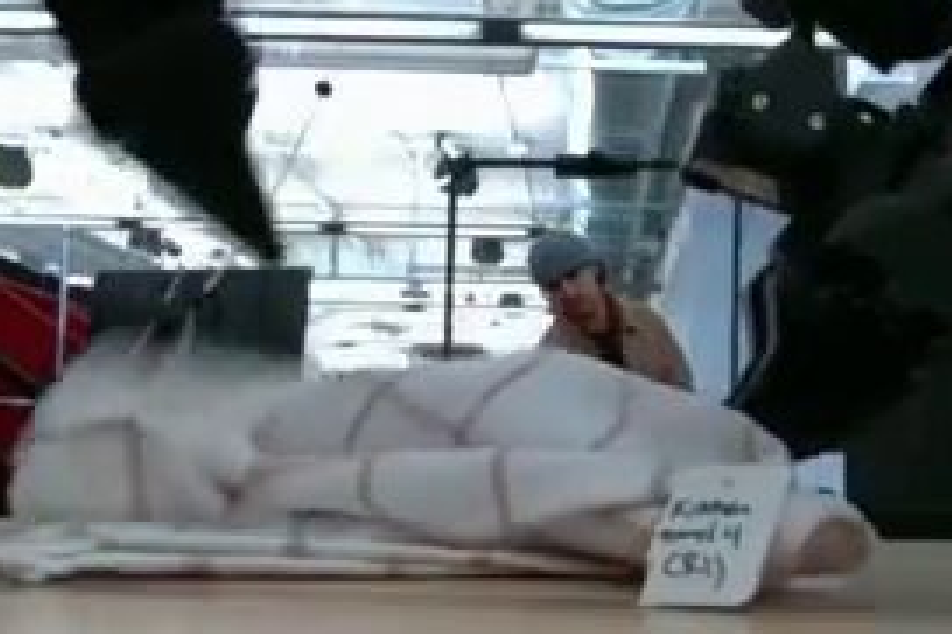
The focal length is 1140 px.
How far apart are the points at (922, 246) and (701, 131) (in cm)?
9.9
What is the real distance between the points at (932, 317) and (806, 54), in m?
0.100
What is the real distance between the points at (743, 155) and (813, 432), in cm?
9.1
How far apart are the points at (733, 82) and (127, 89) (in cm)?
19.0
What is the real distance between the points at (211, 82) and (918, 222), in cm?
22.5
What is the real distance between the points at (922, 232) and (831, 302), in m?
0.056
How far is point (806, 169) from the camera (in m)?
0.365
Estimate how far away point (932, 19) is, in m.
0.384
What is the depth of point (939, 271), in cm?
29.6
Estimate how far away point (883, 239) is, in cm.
29.6
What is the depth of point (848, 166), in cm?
36.2
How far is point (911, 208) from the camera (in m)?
0.296
